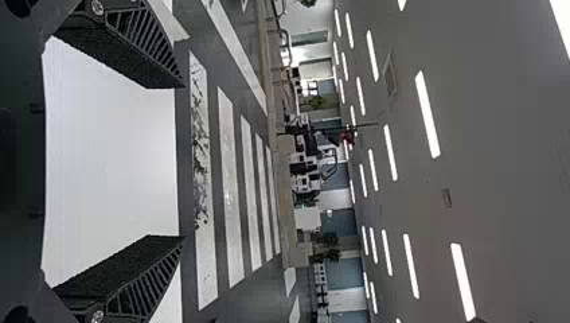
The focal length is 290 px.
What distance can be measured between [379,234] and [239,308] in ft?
22.091

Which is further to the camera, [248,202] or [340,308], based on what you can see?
[340,308]

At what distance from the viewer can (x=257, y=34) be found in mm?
6896

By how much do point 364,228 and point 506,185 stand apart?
10.038m

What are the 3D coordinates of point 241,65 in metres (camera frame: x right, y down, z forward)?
(-0.797, -1.568, 4.812)

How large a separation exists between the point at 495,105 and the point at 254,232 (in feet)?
10.766

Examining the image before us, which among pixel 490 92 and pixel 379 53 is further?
pixel 379 53

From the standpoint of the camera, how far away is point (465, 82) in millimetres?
3053

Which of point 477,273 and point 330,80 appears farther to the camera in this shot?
point 330,80

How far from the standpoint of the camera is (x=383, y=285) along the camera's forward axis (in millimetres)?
9134

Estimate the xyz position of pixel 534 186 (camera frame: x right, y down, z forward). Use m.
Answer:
(1.902, 0.203, 2.248)

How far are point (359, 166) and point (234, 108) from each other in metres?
8.125

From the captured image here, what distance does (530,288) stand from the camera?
244.8 cm

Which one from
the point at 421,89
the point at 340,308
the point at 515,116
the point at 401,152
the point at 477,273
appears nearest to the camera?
the point at 515,116

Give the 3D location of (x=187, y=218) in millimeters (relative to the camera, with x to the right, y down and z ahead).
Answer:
(-791, 453, 2260)

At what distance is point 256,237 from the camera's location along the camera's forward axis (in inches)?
169.23

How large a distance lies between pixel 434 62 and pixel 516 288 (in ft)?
8.832

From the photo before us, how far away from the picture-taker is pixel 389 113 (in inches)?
245.42

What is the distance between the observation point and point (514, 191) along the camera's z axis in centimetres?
249.4

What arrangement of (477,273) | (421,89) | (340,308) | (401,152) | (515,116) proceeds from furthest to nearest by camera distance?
(340,308)
(401,152)
(421,89)
(477,273)
(515,116)

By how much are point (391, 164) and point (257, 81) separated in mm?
3453

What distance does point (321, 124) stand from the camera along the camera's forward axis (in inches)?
589.87

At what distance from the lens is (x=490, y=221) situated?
2.920 m
